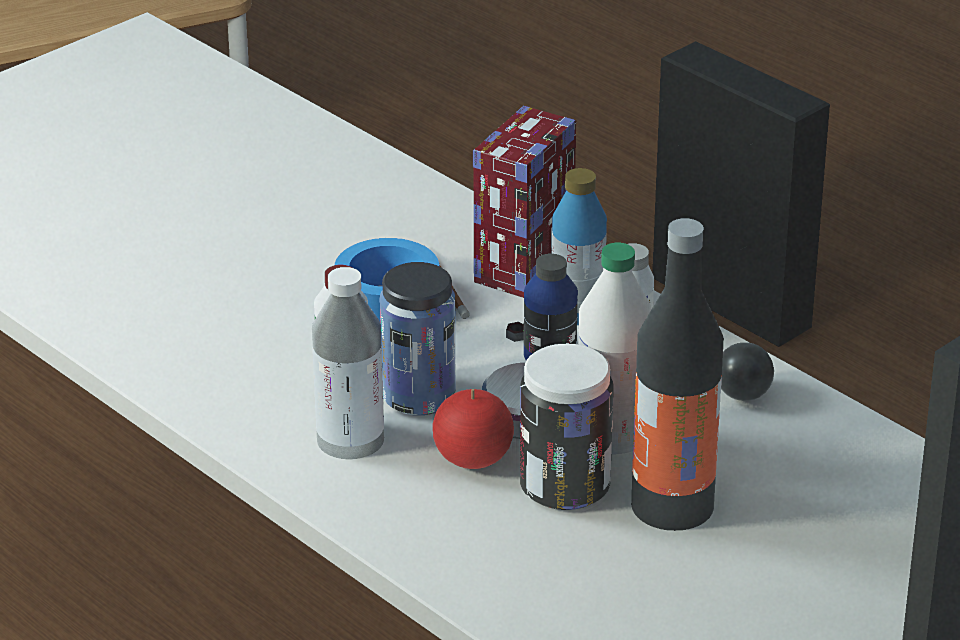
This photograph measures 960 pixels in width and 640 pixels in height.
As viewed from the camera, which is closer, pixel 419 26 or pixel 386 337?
pixel 386 337

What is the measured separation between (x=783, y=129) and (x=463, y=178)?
0.77m

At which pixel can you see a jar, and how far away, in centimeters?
(418,337), 251.0 centimeters

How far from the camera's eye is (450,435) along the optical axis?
2.46 m

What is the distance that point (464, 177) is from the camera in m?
4.43

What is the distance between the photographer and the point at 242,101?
3.08 metres

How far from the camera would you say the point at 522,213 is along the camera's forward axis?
2680mm

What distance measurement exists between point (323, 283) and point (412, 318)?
282 mm

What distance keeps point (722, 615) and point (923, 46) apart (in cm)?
265.5

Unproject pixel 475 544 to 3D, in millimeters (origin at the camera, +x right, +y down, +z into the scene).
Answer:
(-4, 202, 2407)

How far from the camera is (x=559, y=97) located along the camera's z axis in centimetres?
465.4

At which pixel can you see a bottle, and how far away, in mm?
[677,394], 2337 mm

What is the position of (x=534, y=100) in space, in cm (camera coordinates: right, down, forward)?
(9.5, -38.2, 464.5)

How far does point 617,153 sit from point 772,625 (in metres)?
2.25

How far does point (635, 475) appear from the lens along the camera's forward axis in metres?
2.42

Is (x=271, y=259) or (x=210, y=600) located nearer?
(x=271, y=259)

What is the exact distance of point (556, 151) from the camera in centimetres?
269.8

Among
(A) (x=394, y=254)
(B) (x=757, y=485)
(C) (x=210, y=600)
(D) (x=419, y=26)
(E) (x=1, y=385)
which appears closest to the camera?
(B) (x=757, y=485)

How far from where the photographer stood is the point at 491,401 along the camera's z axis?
8.116ft
